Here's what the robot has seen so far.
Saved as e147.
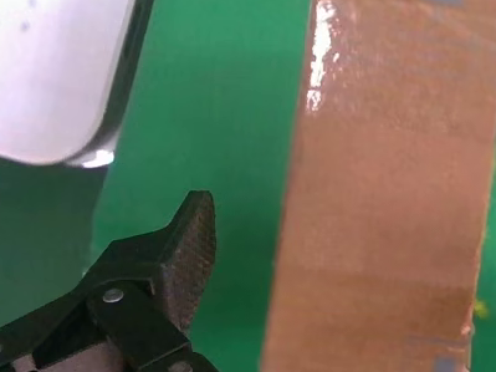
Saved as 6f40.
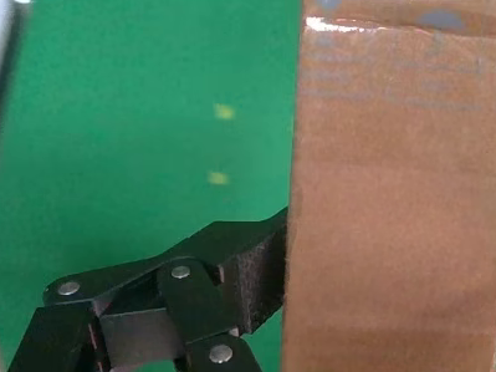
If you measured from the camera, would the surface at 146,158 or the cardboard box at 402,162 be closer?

the cardboard box at 402,162

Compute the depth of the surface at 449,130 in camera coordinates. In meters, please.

about 0.116 metres

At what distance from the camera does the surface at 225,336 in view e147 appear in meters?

about 0.417 metres

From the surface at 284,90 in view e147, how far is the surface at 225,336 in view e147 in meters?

about 0.189 metres

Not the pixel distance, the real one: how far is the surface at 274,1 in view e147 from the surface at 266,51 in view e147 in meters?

about 0.038 metres

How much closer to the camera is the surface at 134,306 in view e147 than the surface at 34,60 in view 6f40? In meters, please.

0.435 metres

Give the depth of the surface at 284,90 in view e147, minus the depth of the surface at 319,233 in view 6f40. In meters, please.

0.285 metres

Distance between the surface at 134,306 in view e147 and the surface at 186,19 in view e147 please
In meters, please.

about 0.360 metres

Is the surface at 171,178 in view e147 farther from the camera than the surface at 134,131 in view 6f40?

no

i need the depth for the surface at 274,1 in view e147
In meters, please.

about 0.411 metres

